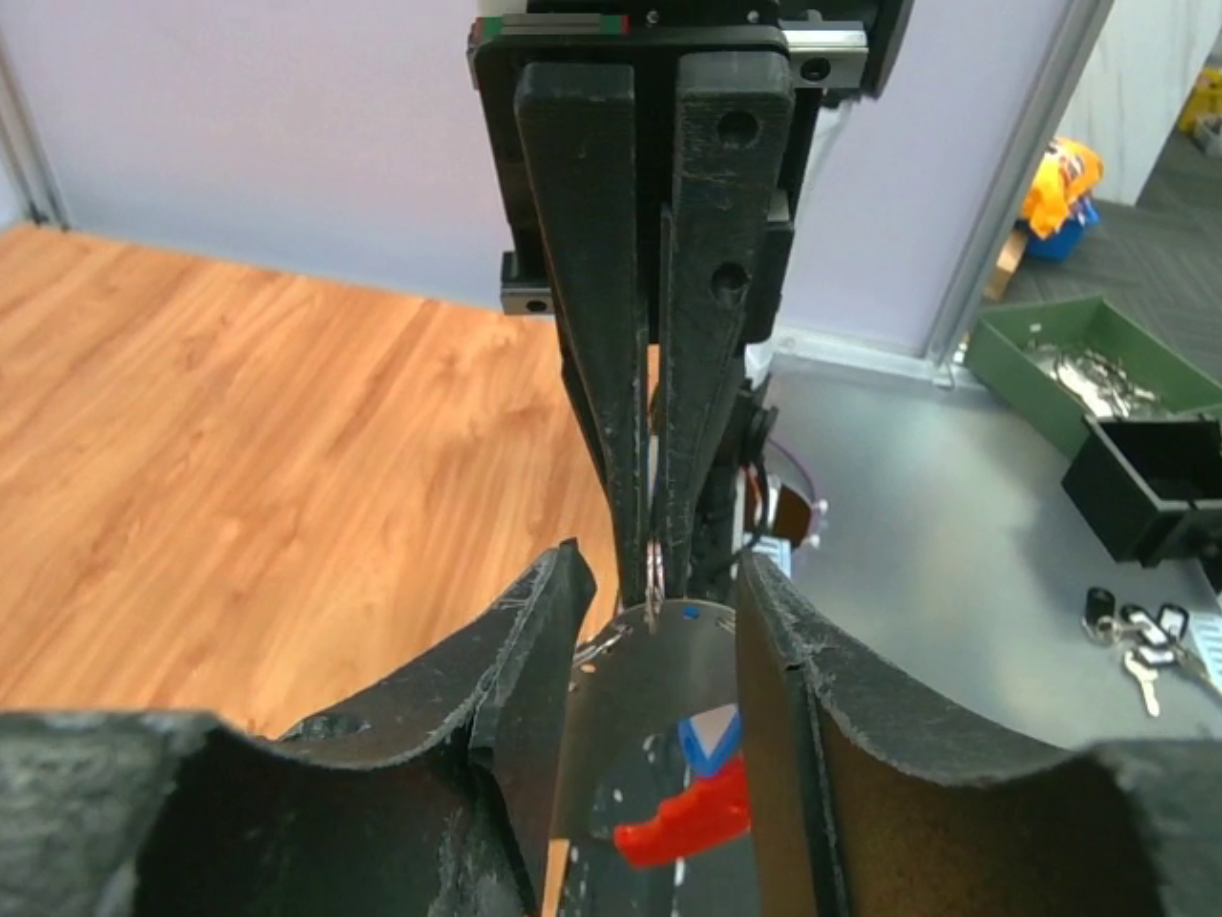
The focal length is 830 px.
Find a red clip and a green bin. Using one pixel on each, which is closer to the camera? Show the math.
Red clip: pixel (697, 820), depth ≈ 21.7 cm
Green bin: pixel (1081, 323), depth ≈ 96.0 cm
Compare the depths: 21.7 < 96.0
Closer to the camera: red clip
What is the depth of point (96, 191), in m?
0.919
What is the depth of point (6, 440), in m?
0.648
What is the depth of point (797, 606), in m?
0.112
